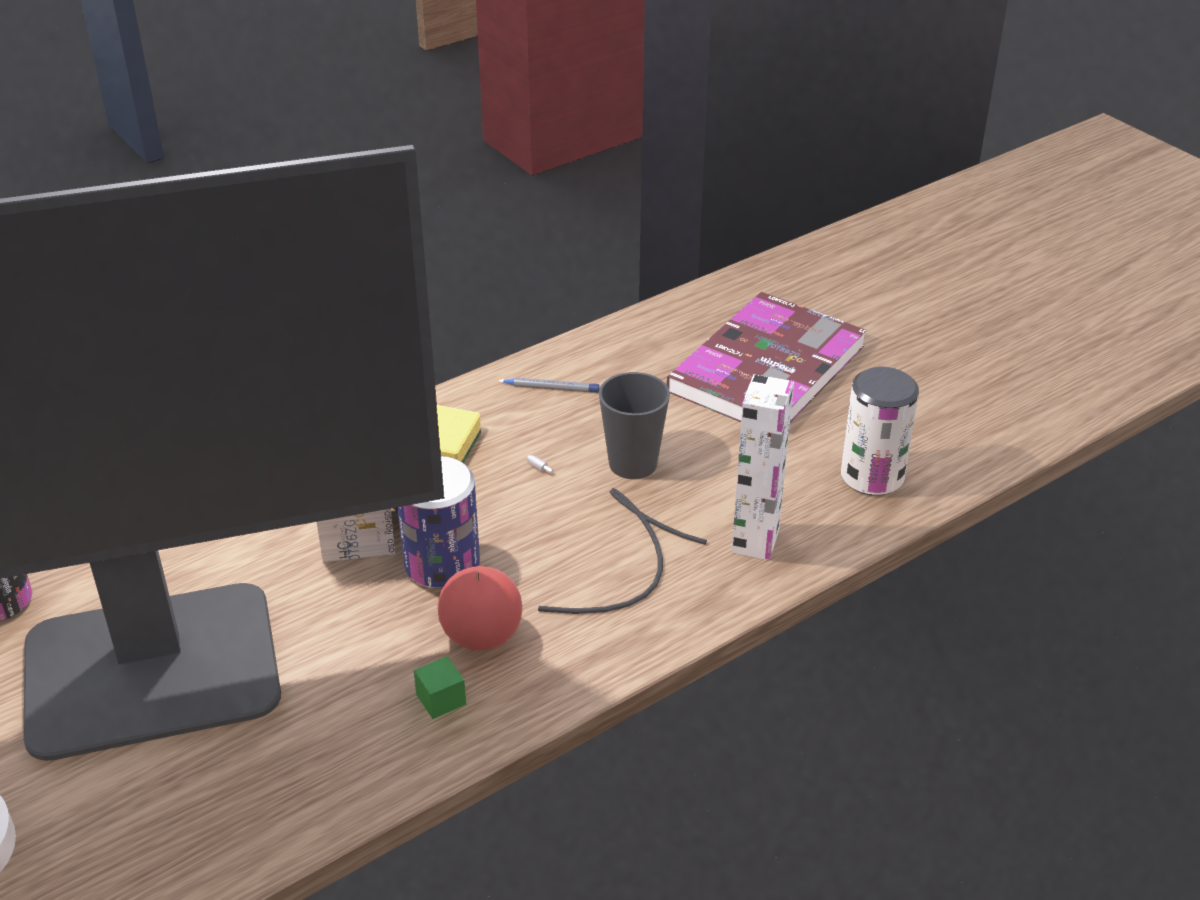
The direct distance between the box at pixel (761,465) and the can at pixel (442,530) works out to 30 centimeters.
The direct distance between point (762,517) and the plug at pixel (539,464) works out to 26 centimeters.
The direct distance between point (623,458) and point (503,352) works out to 166 centimeters.
The direct distance between point (435,248) and point (154,380) works out to 237 centimeters.
The direct distance between point (654,829) and point (843,194) works out to 112 centimeters.
In this image, the depth of point (623,458) is roughly 159 centimeters.
The camera sees the box at pixel (761,465) at a depth of 144 centimeters.
Comparing how far point (503,352) and the can at pixel (442,530) are from the camera, the nearer is the can at pixel (442,530).
